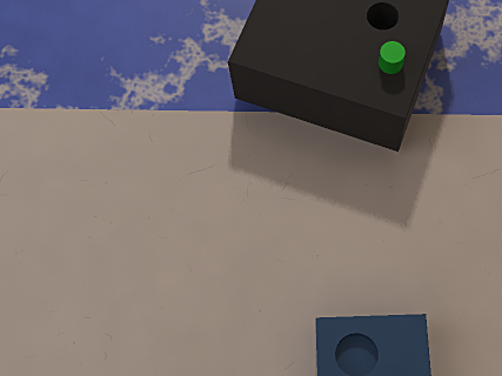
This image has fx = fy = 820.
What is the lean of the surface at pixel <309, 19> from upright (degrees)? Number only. 90
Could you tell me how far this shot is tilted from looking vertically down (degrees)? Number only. 21
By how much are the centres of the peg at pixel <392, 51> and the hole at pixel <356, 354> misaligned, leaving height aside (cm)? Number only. 17.4
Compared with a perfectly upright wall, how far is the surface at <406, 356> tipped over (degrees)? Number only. 90
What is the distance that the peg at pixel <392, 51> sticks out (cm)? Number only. 1.4
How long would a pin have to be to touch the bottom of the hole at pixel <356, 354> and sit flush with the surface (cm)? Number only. 0.6
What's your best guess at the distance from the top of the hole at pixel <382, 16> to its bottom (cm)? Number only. 2.7
